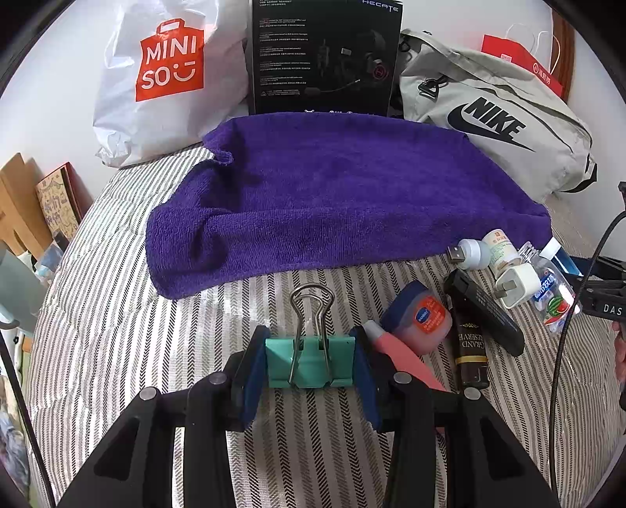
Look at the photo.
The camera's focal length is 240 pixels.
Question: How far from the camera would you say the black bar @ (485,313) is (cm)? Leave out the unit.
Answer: 11.2

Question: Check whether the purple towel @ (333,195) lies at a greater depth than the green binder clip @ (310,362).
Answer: yes

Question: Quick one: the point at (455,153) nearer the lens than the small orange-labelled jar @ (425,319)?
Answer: no

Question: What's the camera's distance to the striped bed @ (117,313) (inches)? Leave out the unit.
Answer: 5.0

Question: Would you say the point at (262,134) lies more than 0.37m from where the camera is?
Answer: no

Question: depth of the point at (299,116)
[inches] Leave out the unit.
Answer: 9.9

